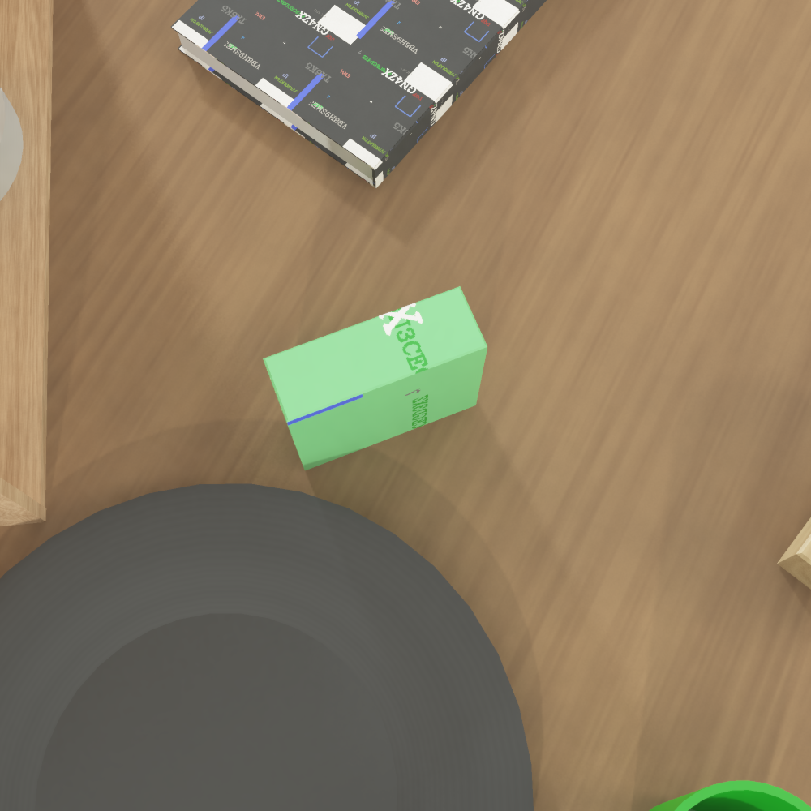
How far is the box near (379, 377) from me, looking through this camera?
Along the camera's viewing axis, the box near (379, 377) is 40.0 centimetres out.
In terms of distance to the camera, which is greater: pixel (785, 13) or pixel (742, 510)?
Between pixel (785, 13) and pixel (742, 510), the one lying at greater depth is pixel (785, 13).
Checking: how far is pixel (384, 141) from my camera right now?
Looking through the camera, pixel (384, 141) is about 49.9 centimetres away.
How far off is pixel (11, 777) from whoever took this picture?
The camera depth at pixel (11, 777) is 41.7 centimetres.
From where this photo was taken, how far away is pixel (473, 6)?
The camera is separated from pixel (473, 6) by 52.4 centimetres.
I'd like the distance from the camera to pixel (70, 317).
The estimated depth of pixel (70, 317) from the camera is 48.9 centimetres.
